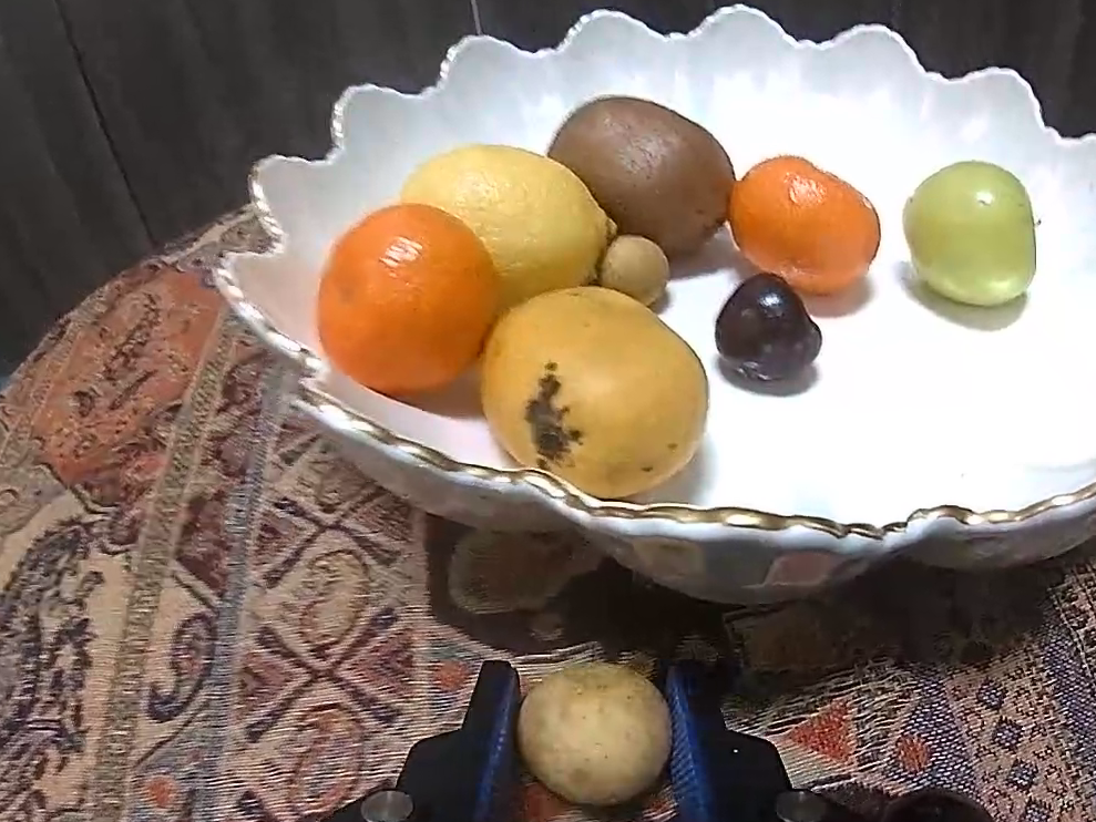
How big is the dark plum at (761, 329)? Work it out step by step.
Actual size ≈ 2.7 cm
Edges: (736, 289), (791, 377)
Size in the image = √((791 - 736)² + (377 - 289)²) = 104 px
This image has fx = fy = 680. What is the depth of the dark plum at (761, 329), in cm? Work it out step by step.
Distance from the camera = focal length × actual size / size in the image = 680 × 2.7 / 104 = 17.7 cm
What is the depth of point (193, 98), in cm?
50.3
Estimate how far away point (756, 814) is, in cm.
7.6
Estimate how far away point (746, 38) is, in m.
0.247
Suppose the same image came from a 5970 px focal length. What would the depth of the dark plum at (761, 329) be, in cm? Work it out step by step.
Distance from the camera = focal length × actual size / size in the image = 5970 × 2.7 / 104 = 155.0 cm
